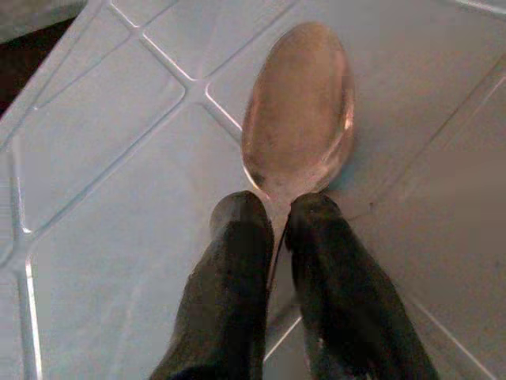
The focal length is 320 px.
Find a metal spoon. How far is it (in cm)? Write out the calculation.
Position in the image: (297, 127)
Endpoints: (242, 154), (347, 157)
Apparent size = √((347 - 242)² + (157 - 154)²) = 105 px
Physical size ≈ 3.6 cm
Distance from the camera = focal length × physical size / apparent size = 320 × 3.6 / 105 = 11.0 cm
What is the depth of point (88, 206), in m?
0.137
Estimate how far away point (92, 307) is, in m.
0.109
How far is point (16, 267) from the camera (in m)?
0.125
